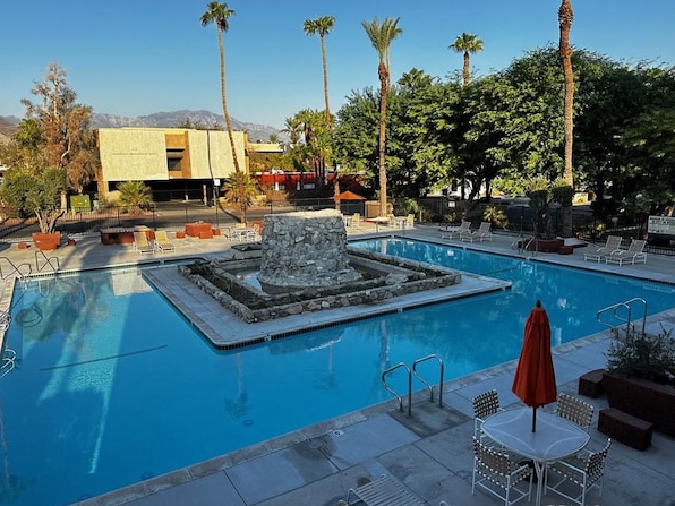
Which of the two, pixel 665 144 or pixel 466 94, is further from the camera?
pixel 466 94

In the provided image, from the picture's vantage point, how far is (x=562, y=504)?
5277mm

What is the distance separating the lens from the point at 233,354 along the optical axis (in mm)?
10724

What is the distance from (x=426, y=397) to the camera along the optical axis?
8.02 meters

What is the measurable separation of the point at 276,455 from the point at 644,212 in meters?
21.4

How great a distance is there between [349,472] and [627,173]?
22.0m

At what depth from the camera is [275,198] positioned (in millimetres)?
49259

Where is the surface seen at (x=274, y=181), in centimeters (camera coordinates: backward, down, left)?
(-5670, -836, 737)

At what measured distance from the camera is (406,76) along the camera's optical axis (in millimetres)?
35437

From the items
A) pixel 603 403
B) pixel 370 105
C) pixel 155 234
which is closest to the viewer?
pixel 603 403

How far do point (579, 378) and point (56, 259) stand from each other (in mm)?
19824

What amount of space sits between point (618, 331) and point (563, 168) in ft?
49.2

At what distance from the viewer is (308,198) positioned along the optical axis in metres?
44.5

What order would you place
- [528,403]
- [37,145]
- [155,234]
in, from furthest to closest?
1. [37,145]
2. [155,234]
3. [528,403]

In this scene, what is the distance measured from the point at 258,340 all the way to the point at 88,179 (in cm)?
3890

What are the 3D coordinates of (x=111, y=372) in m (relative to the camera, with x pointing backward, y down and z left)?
(-9.98, 2.48, 4.67)

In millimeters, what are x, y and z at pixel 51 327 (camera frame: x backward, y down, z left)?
(-12819, 1990, 7615)

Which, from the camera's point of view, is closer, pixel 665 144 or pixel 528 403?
pixel 528 403

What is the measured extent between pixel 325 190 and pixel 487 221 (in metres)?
23.2

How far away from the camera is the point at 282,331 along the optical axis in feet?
37.8

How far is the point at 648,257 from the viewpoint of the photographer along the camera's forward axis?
19.3 meters

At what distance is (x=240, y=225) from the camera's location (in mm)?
29364
